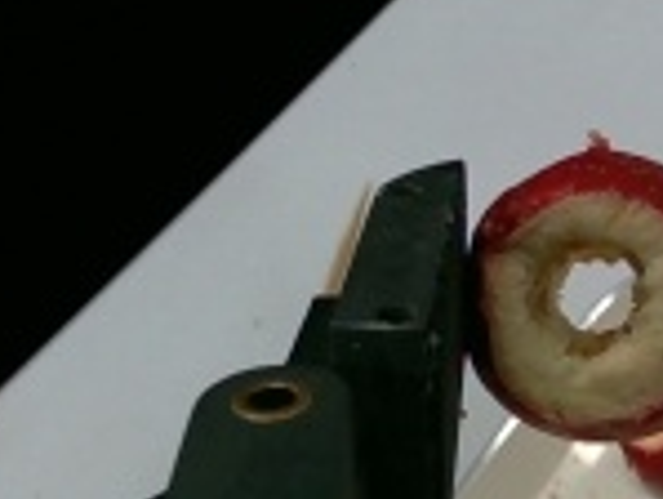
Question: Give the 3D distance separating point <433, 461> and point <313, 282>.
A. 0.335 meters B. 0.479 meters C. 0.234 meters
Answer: A

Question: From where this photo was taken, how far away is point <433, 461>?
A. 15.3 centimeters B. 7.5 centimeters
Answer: B

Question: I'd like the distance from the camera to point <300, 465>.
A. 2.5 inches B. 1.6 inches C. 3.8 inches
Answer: A

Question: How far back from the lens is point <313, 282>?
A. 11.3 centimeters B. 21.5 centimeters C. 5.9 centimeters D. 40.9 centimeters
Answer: D

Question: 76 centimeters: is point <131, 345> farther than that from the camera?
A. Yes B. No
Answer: B

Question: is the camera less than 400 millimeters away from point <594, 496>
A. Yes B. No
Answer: A

